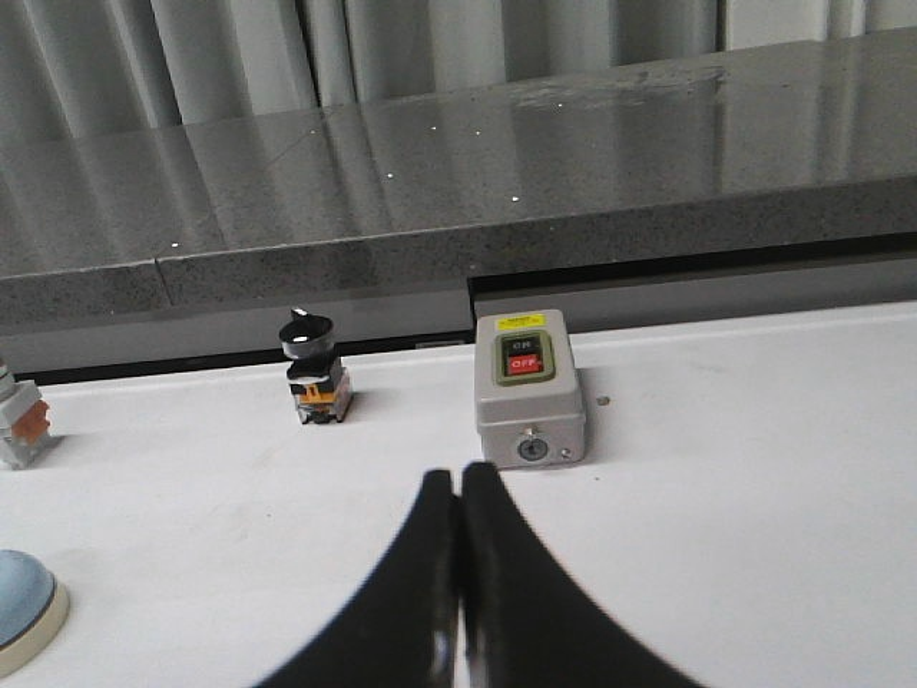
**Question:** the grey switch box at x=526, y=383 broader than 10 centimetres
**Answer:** No.

